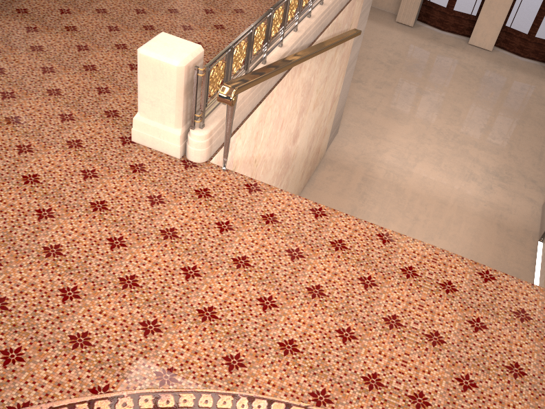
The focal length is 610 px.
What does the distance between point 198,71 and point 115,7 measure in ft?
9.25

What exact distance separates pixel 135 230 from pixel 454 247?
6.38 metres

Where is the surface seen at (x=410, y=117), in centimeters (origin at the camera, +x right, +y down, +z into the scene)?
(277, -172, 1229)

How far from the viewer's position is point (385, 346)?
387 cm

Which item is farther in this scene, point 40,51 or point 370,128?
point 370,128

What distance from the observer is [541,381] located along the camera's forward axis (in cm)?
383

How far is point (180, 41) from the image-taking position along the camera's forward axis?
16.0ft

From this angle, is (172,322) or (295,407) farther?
(172,322)

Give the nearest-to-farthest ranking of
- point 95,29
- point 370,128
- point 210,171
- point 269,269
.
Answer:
1. point 269,269
2. point 210,171
3. point 95,29
4. point 370,128

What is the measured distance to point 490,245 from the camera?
9.58m

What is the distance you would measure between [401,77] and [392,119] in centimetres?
186

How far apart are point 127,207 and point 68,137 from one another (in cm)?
96

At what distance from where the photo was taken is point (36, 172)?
4.68 metres

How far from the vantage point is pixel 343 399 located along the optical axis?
11.5 ft

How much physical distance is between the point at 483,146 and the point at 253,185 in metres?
8.20

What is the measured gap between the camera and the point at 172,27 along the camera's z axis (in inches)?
270

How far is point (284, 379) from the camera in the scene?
11.7 ft

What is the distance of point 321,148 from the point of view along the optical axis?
10224 millimetres

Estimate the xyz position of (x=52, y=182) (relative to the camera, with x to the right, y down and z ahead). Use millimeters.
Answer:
(-1626, -154, 4622)

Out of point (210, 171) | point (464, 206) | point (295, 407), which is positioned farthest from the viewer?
point (464, 206)

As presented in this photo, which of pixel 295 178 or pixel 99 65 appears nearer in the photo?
pixel 99 65

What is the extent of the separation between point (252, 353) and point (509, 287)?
2.11m

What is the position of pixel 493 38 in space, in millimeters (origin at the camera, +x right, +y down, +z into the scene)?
(5434, -4054, 15180)
